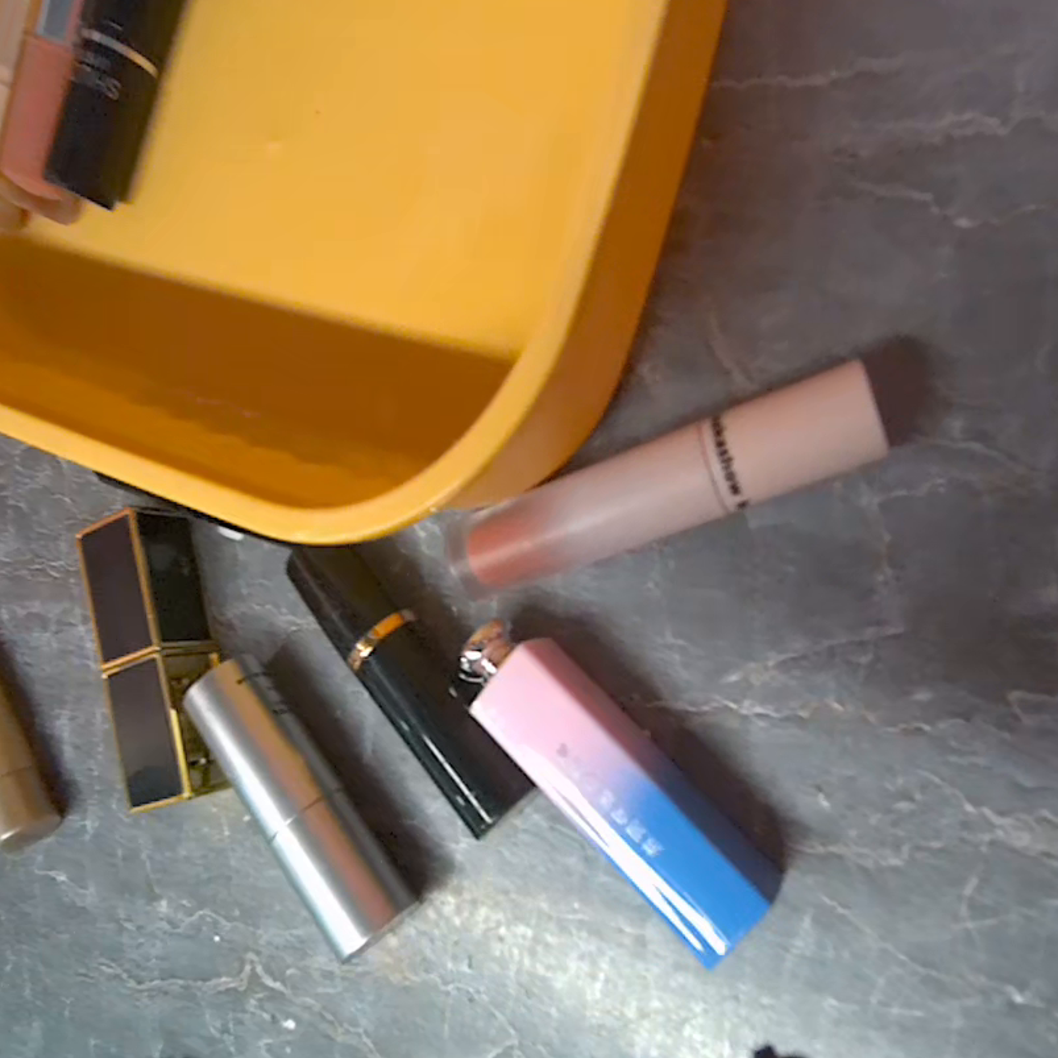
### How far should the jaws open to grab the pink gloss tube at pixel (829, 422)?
18 mm

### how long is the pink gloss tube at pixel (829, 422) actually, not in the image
100 mm

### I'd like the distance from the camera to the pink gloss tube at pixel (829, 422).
164 mm

